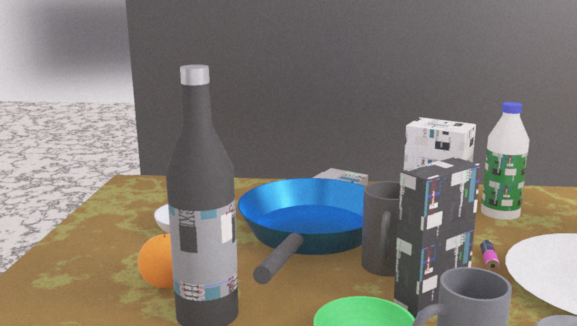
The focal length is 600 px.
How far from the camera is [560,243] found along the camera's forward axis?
882 millimetres

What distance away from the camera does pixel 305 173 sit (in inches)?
54.28

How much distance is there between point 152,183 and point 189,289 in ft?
1.76

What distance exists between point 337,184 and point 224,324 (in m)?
0.42

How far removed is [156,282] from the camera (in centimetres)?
76.6

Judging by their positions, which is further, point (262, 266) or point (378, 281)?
point (378, 281)

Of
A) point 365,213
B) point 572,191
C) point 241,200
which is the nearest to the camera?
point 365,213

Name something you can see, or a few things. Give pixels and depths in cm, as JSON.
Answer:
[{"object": "bottle", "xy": [201, 212], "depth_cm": 65.1}, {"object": "battery", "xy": [489, 255], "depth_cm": 83.6}, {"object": "mug", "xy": [380, 227], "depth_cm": 79.9}, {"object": "box", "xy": [433, 228], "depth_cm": 67.9}]

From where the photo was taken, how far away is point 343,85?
1.31m

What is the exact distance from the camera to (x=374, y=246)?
2.662ft

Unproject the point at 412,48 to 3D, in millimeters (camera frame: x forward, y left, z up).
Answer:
(1270, -263, 243)

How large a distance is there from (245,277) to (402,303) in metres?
0.22

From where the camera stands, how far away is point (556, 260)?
2.784 ft

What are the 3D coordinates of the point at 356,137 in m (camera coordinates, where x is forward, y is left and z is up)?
(1.341, -0.153, 0.057)

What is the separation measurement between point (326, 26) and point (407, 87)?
220mm

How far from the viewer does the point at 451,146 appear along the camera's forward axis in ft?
3.20

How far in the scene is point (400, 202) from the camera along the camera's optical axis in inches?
27.17

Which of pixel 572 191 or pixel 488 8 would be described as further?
pixel 488 8
